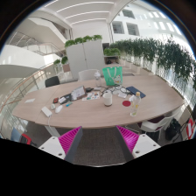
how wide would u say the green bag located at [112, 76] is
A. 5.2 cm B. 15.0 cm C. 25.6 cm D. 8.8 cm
C
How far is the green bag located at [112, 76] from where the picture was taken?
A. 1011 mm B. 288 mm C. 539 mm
A
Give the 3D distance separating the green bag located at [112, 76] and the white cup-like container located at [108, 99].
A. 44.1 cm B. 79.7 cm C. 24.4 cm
A
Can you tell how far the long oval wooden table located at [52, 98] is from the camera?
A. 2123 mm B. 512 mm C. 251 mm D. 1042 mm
D
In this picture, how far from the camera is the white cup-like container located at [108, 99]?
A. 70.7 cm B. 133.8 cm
A
